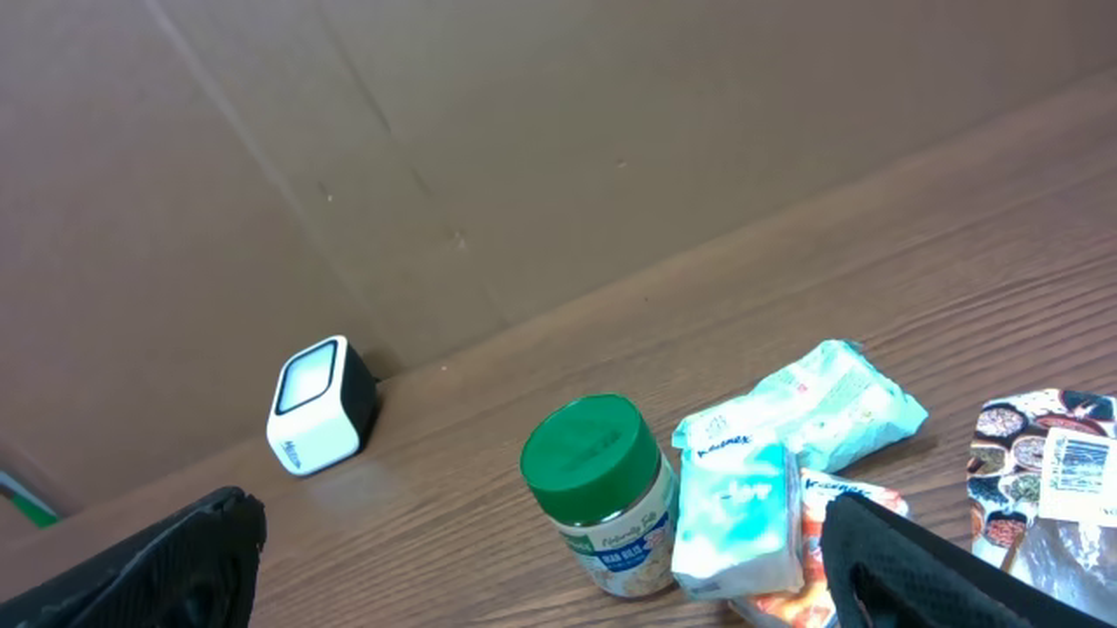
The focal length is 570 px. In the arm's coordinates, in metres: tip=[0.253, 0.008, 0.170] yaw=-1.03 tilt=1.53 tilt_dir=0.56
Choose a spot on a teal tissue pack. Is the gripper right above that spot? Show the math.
Teal tissue pack: at (821, 405)
Spot straight below the gripper: below the image
Offset right in the image ≈ 0.079 m
Offset up in the image ≈ 0.178 m
Image right, in the arm's axes = (cos(yaw), sin(yaw)) = (cos(-1.03), sin(-1.03)) = (0.515, -0.857)
Image up, in the arm's axes = (-sin(yaw), cos(yaw)) = (0.857, 0.515)
Move = offset right * image right + offset up * image up = 0.079 * (0.515, -0.857) + 0.178 * (0.857, 0.515) = (0.193, 0.024) m
New position = tip + move = (0.253, 0.008) + (0.193, 0.024) = (0.446, 0.032) m
Distance to move = sqrt(0.193^2 + 0.024^2) = 0.194 m
Lined up (within 0.02 m)? 0.194 >= 0.02, so no
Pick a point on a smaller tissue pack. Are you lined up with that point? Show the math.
Smaller tissue pack: at (737, 513)
Spot straight below the gripper: below the image
Offset right in the image ≈ 0.020 m
Offset up in the image ≈ 0.105 m
Image right, in the arm's axes = (cos(yaw), sin(yaw)) = (cos(-1.03), sin(-1.03)) = (0.515, -0.857)
Image up, in the arm's axes = (-sin(yaw), cos(yaw)) = (0.857, 0.515)
Move = offset right * image right + offset up * image up = 0.020 * (0.515, -0.857) + 0.105 * (0.857, 0.515) = (0.100, 0.037) m
New position = tip + move = (0.253, 0.008) + (0.100, 0.037) = (0.353, 0.045) m
Distance to move = sqrt(0.100^2 + 0.037^2) = 0.107 m
Lined up (within 0.02 m)? 0.107 >= 0.02, so no
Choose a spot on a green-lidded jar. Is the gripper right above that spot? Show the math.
Green-lidded jar: at (601, 492)
Spot straight below the gripper: below the image
Offset right in the image ≈ -0.032 m
Offset up in the image ≈ 0.120 m
Image right, in the arm's axes = (cos(yaw), sin(yaw)) = (cos(-1.03), sin(-1.03)) = (0.515, -0.857)
Image up, in the arm's axes = (-sin(yaw), cos(yaw)) = (0.857, 0.515)
Move = offset right * image right + offset up * image up = -0.032 * (0.515, -0.857) + 0.120 * (0.857, 0.515) = (0.086, 0.089) m
New position = tip + move = (0.253, 0.008) + (0.086, 0.089) = (0.339, 0.097) m
Distance to move = sqrt(0.086^2 + 0.089^2) = 0.124 m
Lined up (within 0.02 m)? 0.124 >= 0.02, so no
